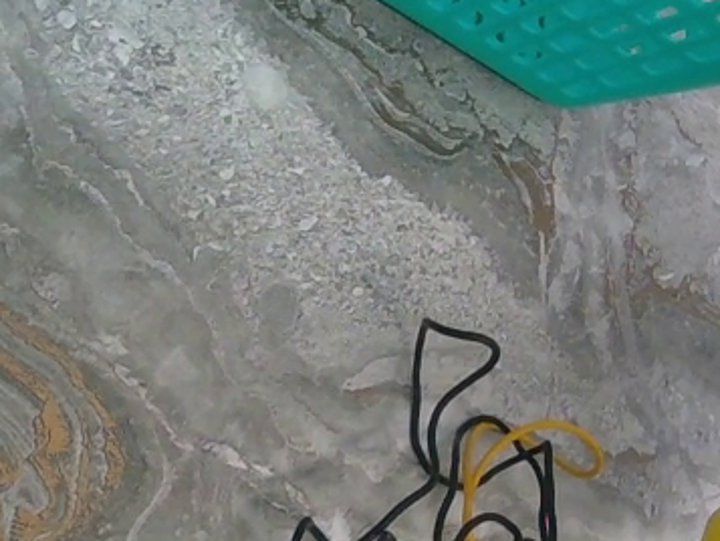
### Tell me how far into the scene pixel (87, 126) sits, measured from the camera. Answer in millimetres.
161

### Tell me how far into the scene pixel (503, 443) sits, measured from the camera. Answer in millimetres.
208

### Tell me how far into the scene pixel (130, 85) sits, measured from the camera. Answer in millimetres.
170

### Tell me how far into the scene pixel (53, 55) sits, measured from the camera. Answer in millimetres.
161

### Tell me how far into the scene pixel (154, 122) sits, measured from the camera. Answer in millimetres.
171

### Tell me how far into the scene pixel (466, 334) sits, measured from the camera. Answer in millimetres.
212

